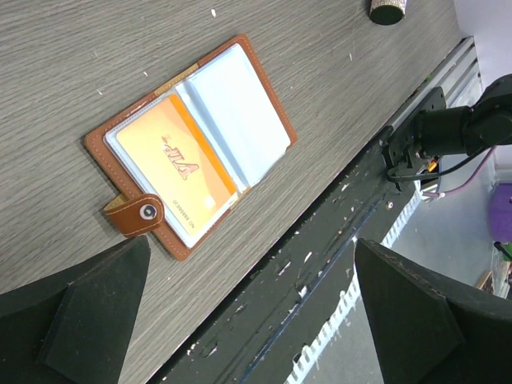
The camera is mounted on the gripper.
For the orange card near <163, 142> to be deleted by the crop, which half of the frame should be trimmed off, left or right? -> left
Were the orange card near <163, 142> exchanged with an item placed at the very middle of the picture, in which direction, right or left, would the item be carried? -> left
If a label said the orange card near <163, 142> is longer than the card holder near <219, 96>, would the label be inaccurate? -> yes
Suppose the card holder near <219, 96> and the orange card near <163, 142> traded containers that were each made to measure. Which would end up not fitting, the card holder near <219, 96> or the orange card near <163, 142>? -> the card holder
